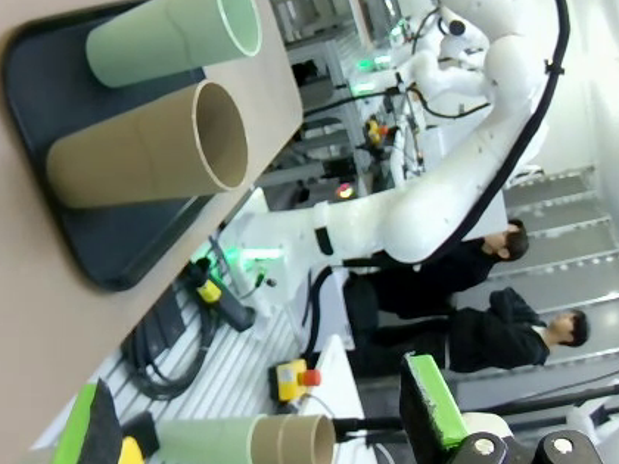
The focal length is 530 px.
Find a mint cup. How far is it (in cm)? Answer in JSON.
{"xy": [204, 24], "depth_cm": 42.3}
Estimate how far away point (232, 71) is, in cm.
79.3
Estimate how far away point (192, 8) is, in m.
0.42
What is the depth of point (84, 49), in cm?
48.2
